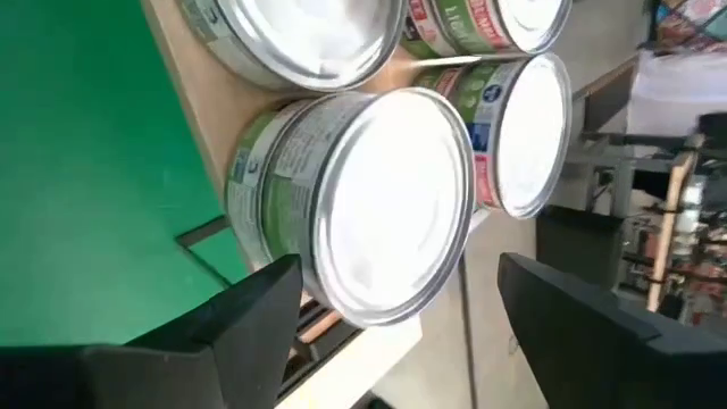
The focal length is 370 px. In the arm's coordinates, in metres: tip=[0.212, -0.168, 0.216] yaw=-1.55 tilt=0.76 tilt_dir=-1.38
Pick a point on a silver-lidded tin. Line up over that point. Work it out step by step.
Silver-lidded tin: at (364, 199)
Where the gripper would land: (348, 244)
Error right in the image ≈ 0.006 m
Error up in the image ≈ 0.015 m
Image right, in the arm's axes = (cos(yaw), sin(yaw)) = (cos(-1.55), sin(-1.55)) = (0.021, -1.000)
Image up, in the arm's axes = (-sin(yaw), cos(yaw)) = (1.000, 0.021)
Move = error right · image right + error up · image up = 0.006 · (0.021, -1.000) + 0.015 · (1.000, 0.021) = (0.015, -0.006) m
Target = tip + move = (0.212, -0.168) + (0.015, -0.006) = (0.227, -0.174) m
Length of the move = √(0.015² + (-0.006)²) = 0.016 m
Already lined up (within 0.02 m)? 0.016 < 0.02, so yes
